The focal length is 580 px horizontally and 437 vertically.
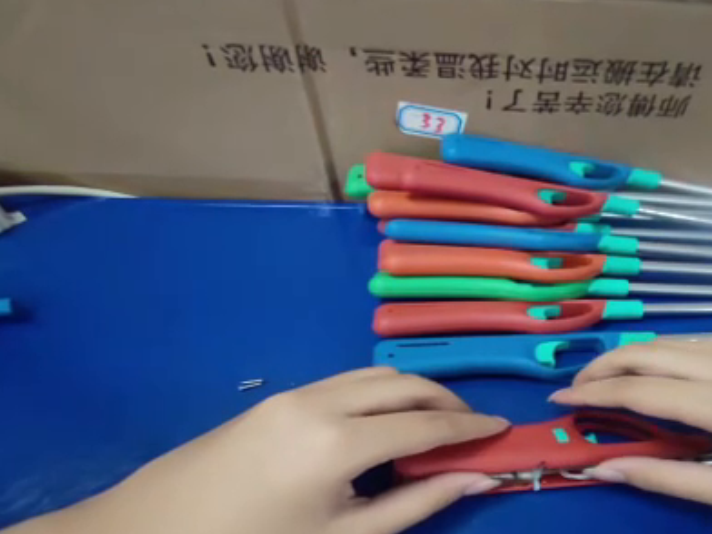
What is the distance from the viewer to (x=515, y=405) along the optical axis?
26.3 cm

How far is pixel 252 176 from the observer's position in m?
0.46

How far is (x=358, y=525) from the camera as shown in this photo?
0.19m

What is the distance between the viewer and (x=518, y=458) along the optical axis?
226 millimetres

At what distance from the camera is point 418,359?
295mm

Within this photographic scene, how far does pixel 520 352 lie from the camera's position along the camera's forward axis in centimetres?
29.2

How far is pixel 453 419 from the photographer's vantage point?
0.689ft
